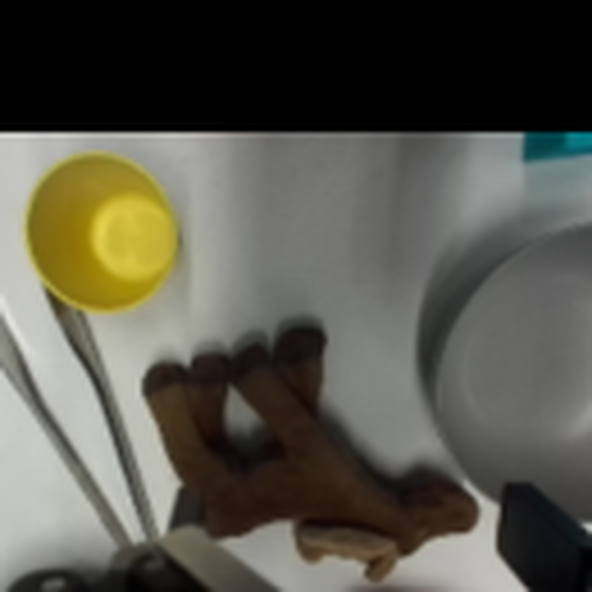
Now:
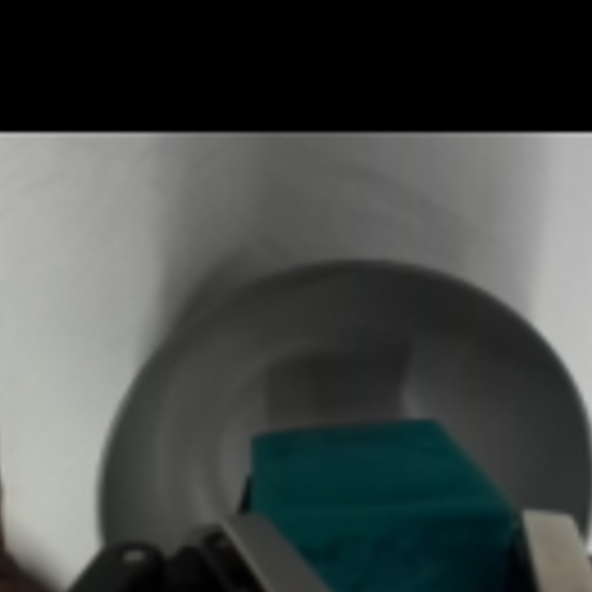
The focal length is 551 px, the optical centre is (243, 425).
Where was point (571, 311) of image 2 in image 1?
out of view
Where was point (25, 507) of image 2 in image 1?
[335, 388]
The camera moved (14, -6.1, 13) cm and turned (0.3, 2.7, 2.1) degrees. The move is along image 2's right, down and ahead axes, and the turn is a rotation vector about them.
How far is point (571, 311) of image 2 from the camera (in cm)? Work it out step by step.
In image 1: out of view, so can't triangulate
Depth ≈ 22.9 cm
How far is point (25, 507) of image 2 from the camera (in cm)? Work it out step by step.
In image 1: (335, 388)
Lens distortion: small
Corrected for the turn = (335, 388) rotated by (-0.3, -2.7, -2.1) degrees = (307, 388)
Disparity in x = 307 - 25 = 282 px
Pixels from centre = 307 - 243 = 64 px
Depth = (focal length · move right - pixels from centre · move ahead) / disparity = (551 · 14 - 64 · 13) / 282 = (7714 - 832) / 282 = 6882 / 282 = 24.4 cm
